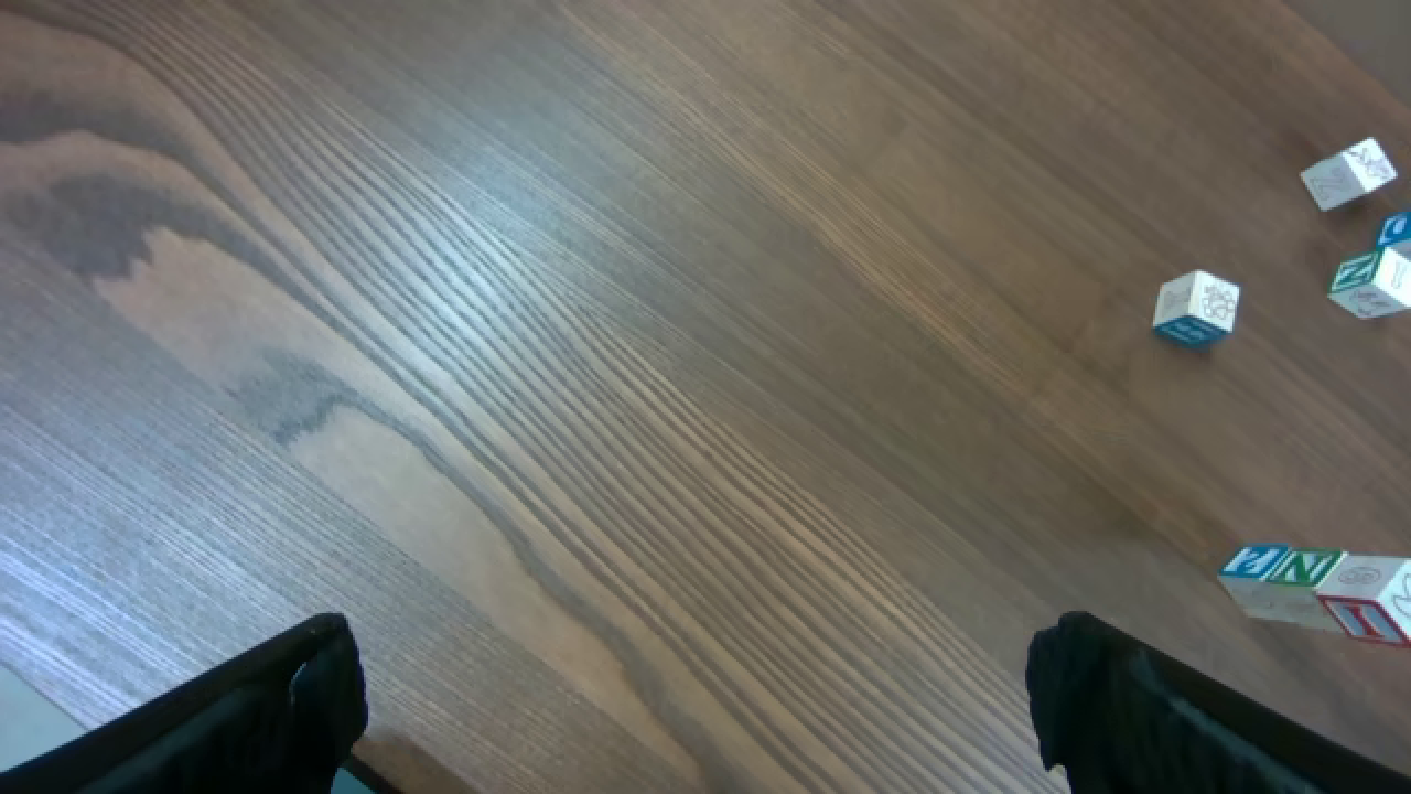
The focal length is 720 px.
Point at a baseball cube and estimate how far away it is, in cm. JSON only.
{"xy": [1198, 301], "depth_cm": 41.6}
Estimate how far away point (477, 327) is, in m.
0.38
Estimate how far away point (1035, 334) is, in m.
0.43
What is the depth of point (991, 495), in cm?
40.5
